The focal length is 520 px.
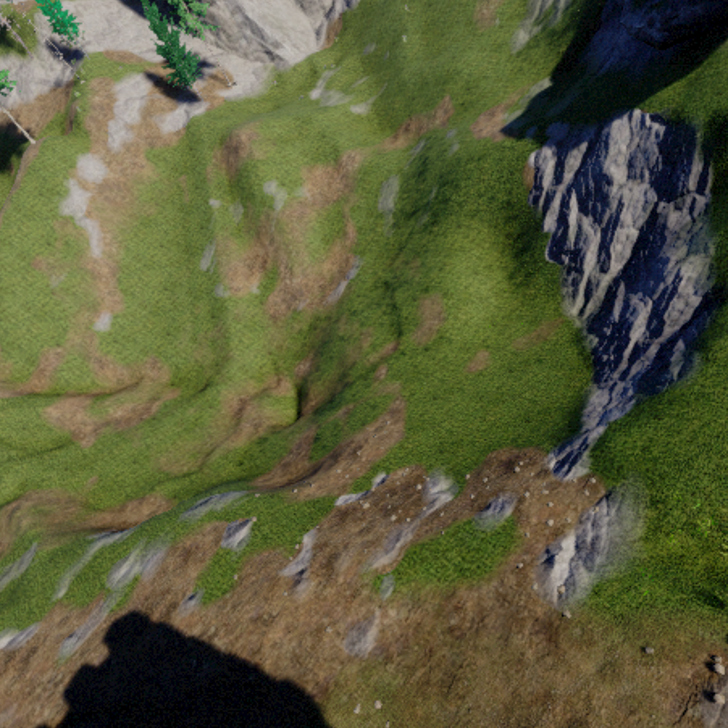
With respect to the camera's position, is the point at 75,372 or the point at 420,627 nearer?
the point at 420,627

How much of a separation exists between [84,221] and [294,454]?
37676 millimetres

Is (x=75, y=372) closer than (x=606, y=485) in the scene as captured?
No

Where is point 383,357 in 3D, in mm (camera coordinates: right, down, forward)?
(1550, -329, 36476)

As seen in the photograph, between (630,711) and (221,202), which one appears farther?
(221,202)

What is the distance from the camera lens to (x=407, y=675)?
55.4 ft

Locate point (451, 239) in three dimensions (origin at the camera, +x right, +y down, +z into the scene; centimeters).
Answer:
(679, -925, 3921)

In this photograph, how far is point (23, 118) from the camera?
6714 cm

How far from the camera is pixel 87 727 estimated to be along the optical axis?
21.4m

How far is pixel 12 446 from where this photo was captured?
43733 millimetres

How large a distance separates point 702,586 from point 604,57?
34.5 m

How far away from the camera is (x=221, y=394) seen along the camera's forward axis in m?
44.6

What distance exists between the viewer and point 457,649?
1658 centimetres

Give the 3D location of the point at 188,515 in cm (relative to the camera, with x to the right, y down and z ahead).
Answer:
(-954, 851, 2942)

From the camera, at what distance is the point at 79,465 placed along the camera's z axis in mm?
41620

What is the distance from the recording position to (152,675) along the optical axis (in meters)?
22.1

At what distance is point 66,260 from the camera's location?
55432 mm

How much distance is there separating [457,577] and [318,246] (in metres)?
36.2

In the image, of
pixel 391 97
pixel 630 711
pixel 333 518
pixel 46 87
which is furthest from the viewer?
pixel 46 87

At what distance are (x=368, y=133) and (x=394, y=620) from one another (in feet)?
157

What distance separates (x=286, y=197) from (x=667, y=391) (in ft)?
134

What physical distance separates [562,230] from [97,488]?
122 ft

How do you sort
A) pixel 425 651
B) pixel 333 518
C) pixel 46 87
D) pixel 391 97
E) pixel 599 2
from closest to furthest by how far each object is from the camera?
pixel 425 651
pixel 333 518
pixel 599 2
pixel 391 97
pixel 46 87
